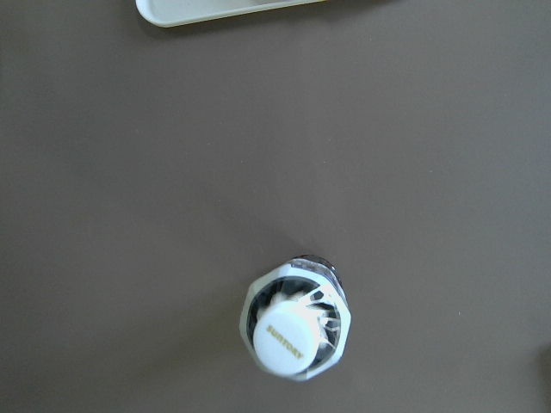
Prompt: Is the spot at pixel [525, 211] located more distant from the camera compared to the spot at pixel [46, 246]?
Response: No

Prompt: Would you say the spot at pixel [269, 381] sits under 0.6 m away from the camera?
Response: Yes

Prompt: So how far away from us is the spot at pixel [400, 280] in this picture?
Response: Around 0.383 m

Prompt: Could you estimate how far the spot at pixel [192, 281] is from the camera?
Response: Around 0.410 m

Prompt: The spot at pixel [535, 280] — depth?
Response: Around 0.367 m

